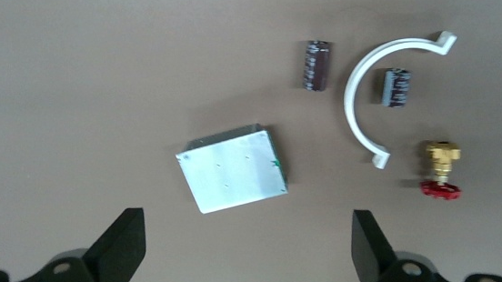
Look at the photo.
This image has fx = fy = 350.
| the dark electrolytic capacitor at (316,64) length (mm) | 62 |
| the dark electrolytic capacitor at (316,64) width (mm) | 31 |
